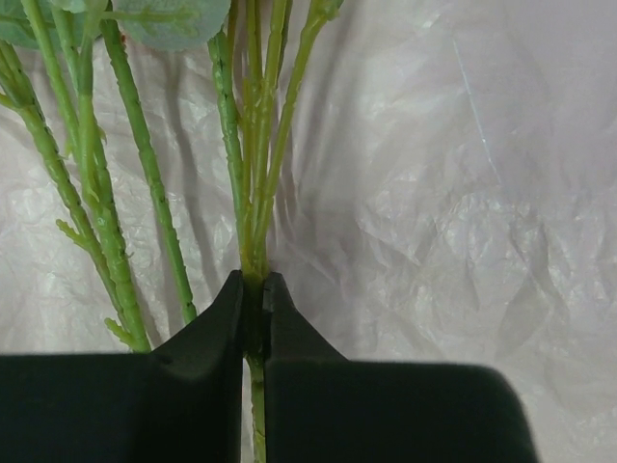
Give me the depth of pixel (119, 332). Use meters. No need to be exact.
around 0.14 metres
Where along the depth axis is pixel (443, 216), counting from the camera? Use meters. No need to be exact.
around 0.13 metres
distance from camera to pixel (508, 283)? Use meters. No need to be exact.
around 0.14 metres
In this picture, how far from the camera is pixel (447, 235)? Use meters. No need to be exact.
around 0.14 metres
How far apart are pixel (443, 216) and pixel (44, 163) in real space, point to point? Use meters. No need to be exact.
around 0.13 metres
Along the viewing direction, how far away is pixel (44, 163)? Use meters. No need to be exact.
around 0.13 metres
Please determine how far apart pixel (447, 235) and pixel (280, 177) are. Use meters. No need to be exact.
around 0.06 metres
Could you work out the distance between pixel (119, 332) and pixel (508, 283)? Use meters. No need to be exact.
around 0.13 metres
